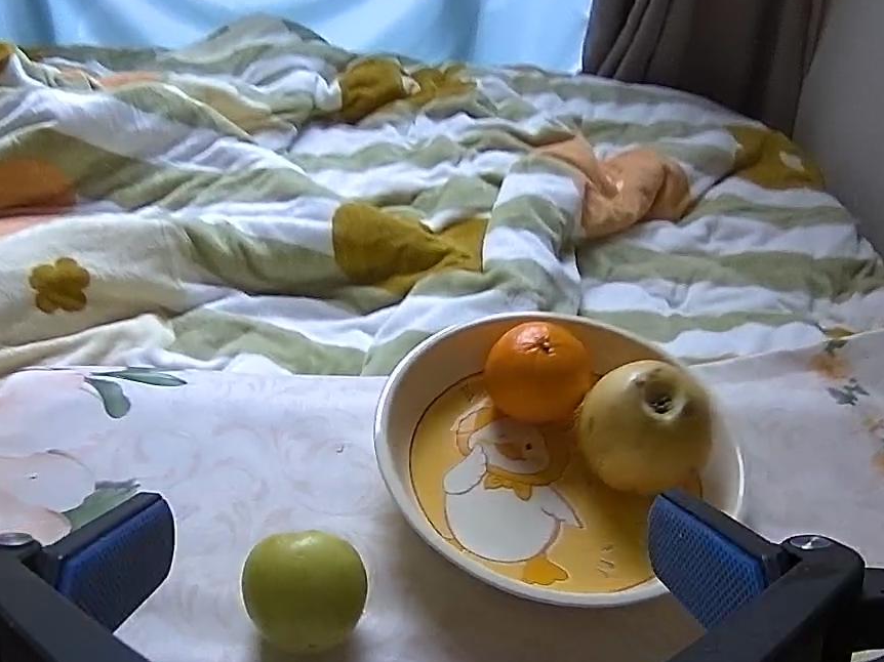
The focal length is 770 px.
<question>Can I get the width of the green apple?
A) 24 millimetres
B) 53 millimetres
C) 5 millimetres
D) 11 millimetres</question>
<answer>B) 53 millimetres</answer>
<question>Roughly how far is the yellow pear at (645, 439) from the orange at (539, 372) in the actual scene?
A) 116 millimetres
B) 69 millimetres
C) 41 millimetres
D) 195 millimetres</question>
<answer>B) 69 millimetres</answer>
<question>How far from the camera would you say the orange is?
A) 399 millimetres
B) 226 millimetres</question>
<answer>A) 399 millimetres</answer>
